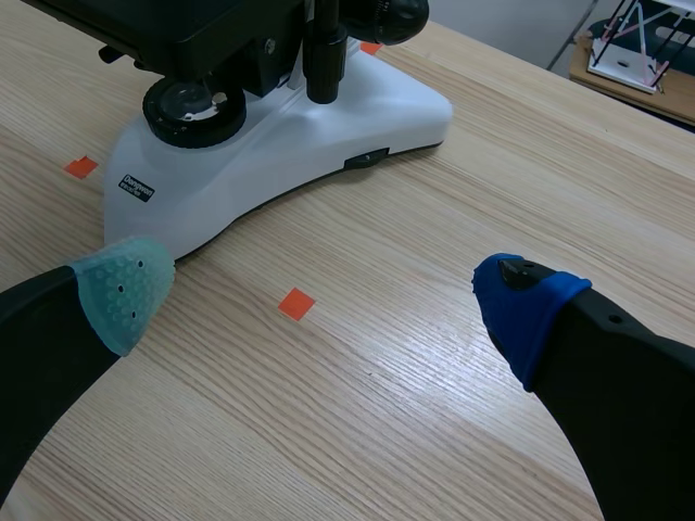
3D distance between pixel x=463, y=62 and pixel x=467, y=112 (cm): 8.3
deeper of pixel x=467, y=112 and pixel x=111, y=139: pixel x=467, y=112
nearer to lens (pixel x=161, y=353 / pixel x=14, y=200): pixel x=161, y=353
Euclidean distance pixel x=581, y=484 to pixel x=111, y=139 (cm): 44.1
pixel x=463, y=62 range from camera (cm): 47.2
